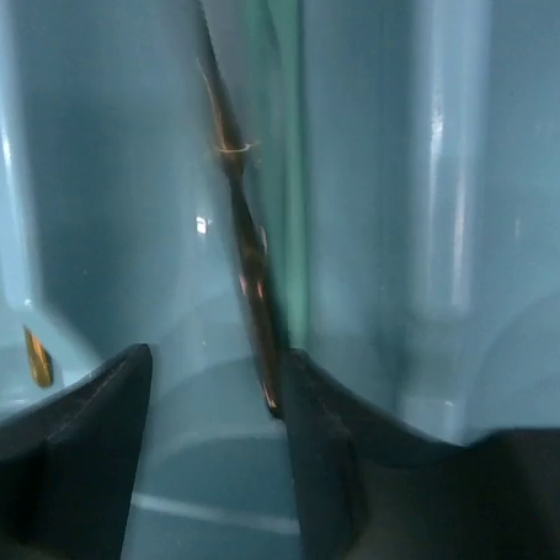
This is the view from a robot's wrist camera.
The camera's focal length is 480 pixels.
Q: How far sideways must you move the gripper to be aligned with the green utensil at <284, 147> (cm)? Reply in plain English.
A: For the fingers to line up with the green utensil at <284, 147>, the hand should shift 2.3 cm to the right.
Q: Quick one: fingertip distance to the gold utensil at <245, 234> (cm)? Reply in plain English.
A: Distance from the claw tips to the gold utensil at <245, 234> is estimated at 5.7 cm.
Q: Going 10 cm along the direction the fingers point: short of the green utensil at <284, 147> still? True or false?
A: false
